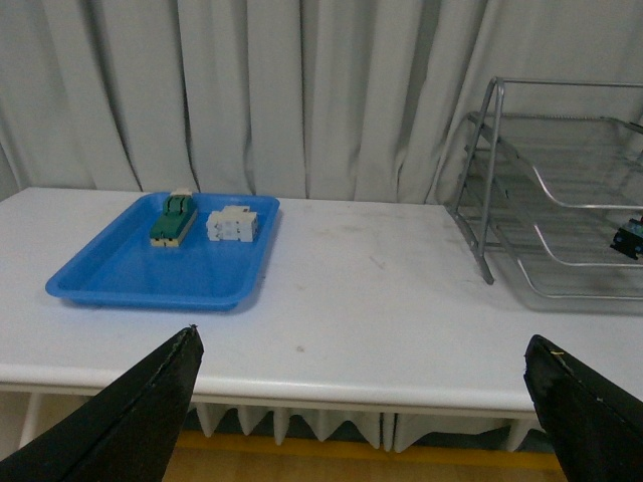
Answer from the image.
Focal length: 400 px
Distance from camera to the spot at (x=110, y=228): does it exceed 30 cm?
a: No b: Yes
b
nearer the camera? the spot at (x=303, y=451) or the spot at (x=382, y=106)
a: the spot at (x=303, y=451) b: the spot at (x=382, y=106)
b
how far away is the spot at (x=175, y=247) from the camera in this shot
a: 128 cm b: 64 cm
b
